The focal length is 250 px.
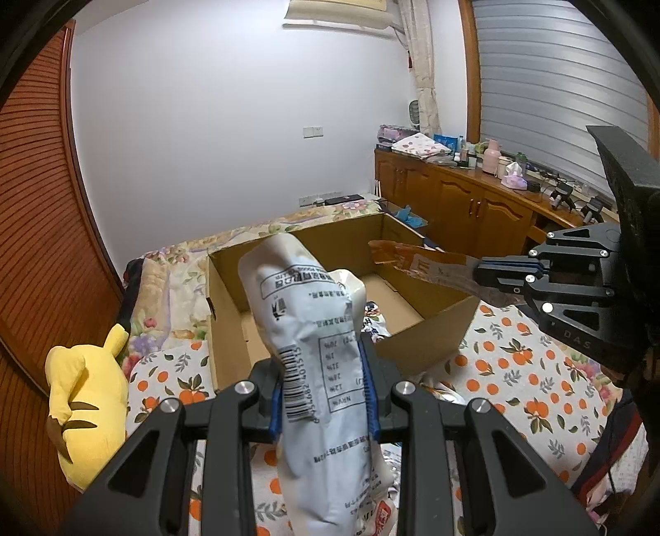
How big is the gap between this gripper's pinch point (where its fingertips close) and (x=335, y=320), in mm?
49

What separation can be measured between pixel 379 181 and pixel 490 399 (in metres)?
2.256

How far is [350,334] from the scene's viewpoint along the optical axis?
0.289ft

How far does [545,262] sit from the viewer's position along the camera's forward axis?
132 mm

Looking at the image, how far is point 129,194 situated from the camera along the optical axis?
1.458 metres

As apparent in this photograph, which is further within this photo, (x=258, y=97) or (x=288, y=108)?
(x=288, y=108)

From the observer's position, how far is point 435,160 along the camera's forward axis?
1.560 meters

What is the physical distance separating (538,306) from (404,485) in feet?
0.436

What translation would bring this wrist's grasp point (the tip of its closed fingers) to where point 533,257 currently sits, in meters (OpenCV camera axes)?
(0.148, -0.047, 0.008)

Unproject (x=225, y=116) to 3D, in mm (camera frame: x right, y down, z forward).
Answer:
(-761, -1166, 1508)

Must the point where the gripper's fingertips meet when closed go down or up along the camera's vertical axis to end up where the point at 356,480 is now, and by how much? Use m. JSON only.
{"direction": "down", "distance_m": 0.036}

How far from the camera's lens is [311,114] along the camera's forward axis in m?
1.756

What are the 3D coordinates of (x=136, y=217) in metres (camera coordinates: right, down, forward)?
(-1.551, -0.456, 1.579)

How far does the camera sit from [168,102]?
1.240 m

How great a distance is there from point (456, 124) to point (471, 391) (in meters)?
2.080

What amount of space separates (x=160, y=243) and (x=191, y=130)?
0.956 meters

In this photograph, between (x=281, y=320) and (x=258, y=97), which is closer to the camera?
(x=281, y=320)

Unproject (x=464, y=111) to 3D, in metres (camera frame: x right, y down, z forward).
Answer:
(1.062, -1.273, 1.467)

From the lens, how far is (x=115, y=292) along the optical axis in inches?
34.13

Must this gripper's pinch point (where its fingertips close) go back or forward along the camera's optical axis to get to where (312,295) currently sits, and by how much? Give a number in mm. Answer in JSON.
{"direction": "back", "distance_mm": 46}

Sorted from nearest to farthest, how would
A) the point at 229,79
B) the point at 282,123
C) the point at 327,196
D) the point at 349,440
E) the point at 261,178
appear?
1. the point at 349,440
2. the point at 229,79
3. the point at 282,123
4. the point at 261,178
5. the point at 327,196

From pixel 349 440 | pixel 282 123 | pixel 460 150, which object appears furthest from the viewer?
pixel 282 123

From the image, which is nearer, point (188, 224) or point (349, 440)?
point (349, 440)

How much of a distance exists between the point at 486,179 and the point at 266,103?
1.644 meters

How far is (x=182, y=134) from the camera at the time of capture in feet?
4.685

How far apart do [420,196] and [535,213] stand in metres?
0.961

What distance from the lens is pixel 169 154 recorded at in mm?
1467
